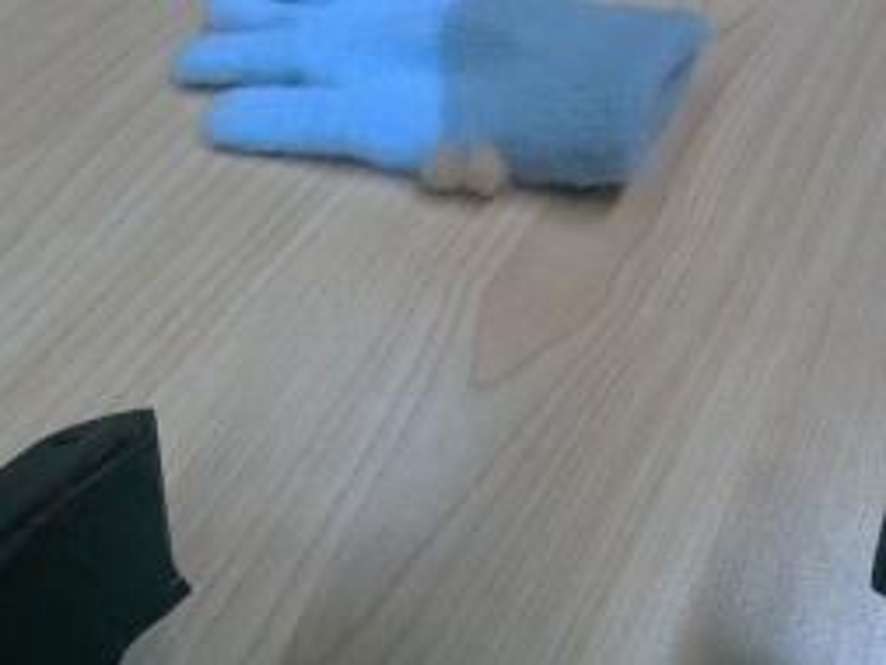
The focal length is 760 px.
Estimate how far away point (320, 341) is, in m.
0.144
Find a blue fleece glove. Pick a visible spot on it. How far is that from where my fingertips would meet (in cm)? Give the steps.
Where the fingertips would meet: pixel (520, 464), depth ≈ 11.2 cm
Blue fleece glove: pixel (481, 96), depth ≈ 16.3 cm
Forward = object depth - fingertip depth = 16.3 - 11.2 = 5.1 cm
Right of the fingertips ≈ -0.3 cm
Down from the fingertips ≈ -7.6 cm
Distance = √(forward² + right² + down²) = √(5.1² + (-0.3)² + (-7.6)²) = 9.2 cm
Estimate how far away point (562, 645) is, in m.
0.110
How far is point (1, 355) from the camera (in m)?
0.146
